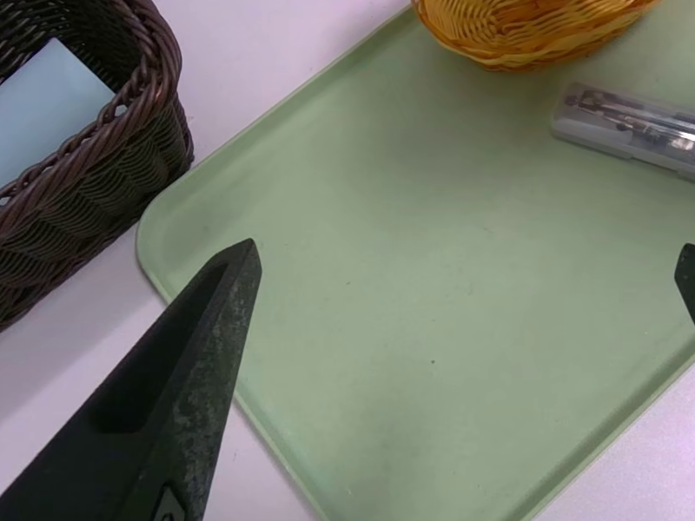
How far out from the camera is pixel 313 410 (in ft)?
0.97

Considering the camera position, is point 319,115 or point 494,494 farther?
point 319,115

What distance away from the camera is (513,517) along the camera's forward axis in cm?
25.1

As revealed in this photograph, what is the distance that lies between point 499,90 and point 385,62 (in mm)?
77

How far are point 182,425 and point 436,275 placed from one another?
0.757 ft

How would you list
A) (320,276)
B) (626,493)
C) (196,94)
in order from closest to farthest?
1. (626,493)
2. (320,276)
3. (196,94)

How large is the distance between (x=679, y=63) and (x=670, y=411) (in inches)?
8.11

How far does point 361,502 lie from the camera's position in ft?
0.89

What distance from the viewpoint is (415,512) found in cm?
26.4

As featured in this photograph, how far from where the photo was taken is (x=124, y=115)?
26.5 centimetres

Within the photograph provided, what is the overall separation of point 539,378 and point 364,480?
101 mm

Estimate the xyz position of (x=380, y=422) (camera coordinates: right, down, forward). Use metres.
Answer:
(0.018, 0.083, 0.284)

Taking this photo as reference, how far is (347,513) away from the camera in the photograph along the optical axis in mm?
272

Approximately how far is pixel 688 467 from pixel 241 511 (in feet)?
0.72

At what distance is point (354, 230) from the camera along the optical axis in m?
0.33

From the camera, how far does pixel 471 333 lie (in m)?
0.29

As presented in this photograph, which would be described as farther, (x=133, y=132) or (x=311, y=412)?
(x=311, y=412)

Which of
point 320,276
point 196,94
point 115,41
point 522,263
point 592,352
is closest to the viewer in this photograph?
point 592,352

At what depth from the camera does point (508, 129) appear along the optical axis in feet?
1.06

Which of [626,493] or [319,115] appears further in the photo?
[319,115]

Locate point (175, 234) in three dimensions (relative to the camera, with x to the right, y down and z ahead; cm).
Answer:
(-10.1, -1.6, 35.4)

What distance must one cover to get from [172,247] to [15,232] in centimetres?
8.8

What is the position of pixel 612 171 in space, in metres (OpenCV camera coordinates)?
(0.149, -0.050, 0.299)
